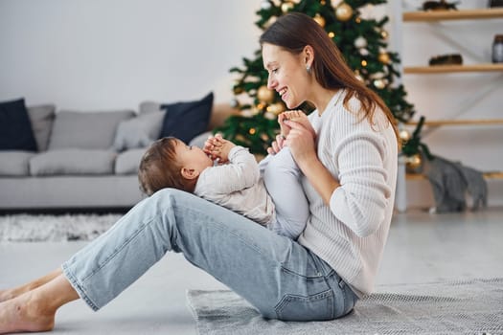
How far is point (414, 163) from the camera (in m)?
4.893
